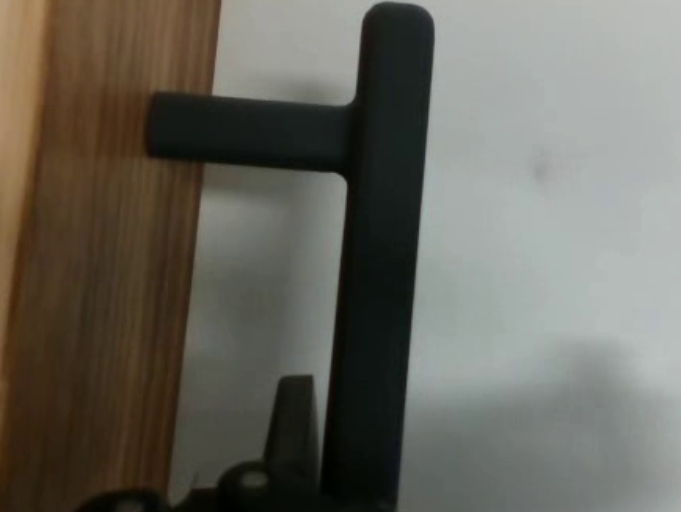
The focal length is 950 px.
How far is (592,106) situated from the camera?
0.819 ft

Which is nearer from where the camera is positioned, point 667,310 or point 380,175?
point 380,175

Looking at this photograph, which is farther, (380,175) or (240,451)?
(240,451)

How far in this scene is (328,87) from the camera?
0.841 ft

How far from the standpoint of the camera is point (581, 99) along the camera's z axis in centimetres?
25.0

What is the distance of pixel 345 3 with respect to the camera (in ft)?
0.852

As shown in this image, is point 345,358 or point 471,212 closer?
point 345,358

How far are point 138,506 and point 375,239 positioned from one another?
65 millimetres

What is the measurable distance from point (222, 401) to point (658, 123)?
134 mm

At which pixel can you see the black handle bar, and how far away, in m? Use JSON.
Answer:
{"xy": [377, 252], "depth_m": 0.169}

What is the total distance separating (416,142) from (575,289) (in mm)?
89

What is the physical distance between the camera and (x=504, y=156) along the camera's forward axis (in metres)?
0.249

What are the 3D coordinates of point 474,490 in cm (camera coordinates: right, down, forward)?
(3.4, 5.9, 23.6)

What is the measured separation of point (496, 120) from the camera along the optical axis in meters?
0.251

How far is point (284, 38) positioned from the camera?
259 mm

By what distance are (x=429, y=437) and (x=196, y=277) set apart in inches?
2.90

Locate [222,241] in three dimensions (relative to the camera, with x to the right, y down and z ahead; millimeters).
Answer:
(-31, -4, 252)

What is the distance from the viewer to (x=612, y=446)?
0.235 metres
